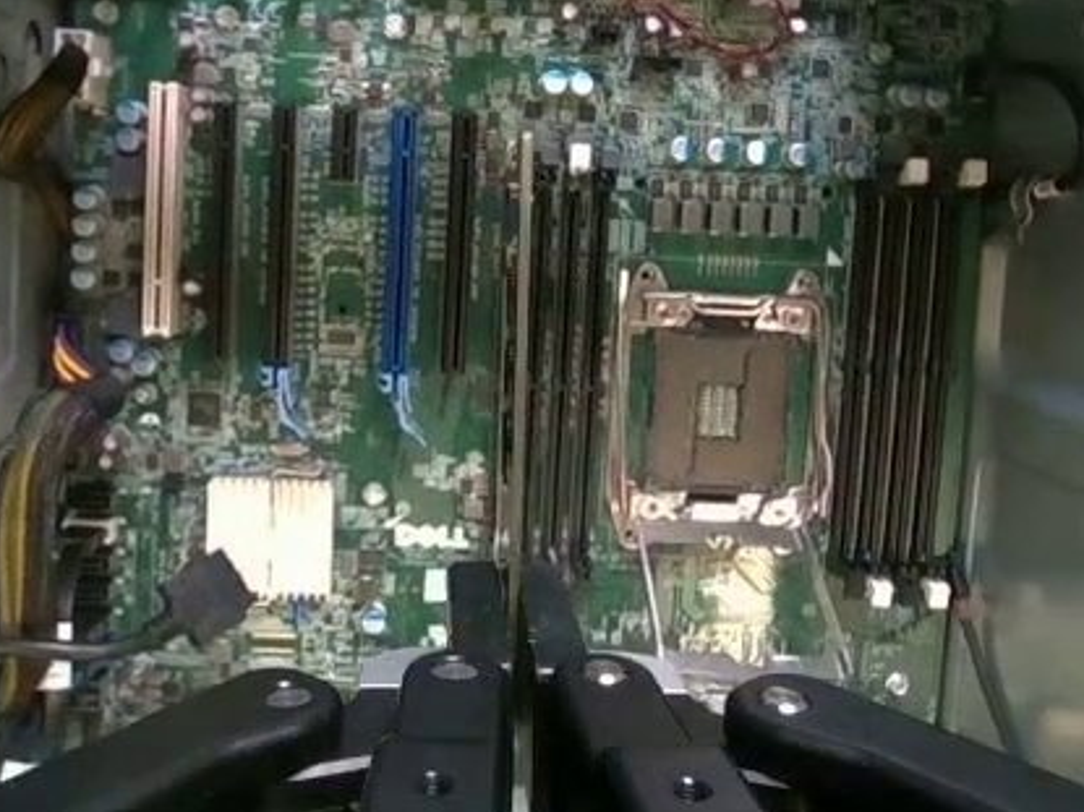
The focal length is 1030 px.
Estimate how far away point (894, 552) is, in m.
0.375
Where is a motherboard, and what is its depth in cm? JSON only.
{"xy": [450, 314], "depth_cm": 36.1}
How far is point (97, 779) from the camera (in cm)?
8.6
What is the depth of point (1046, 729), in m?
0.331
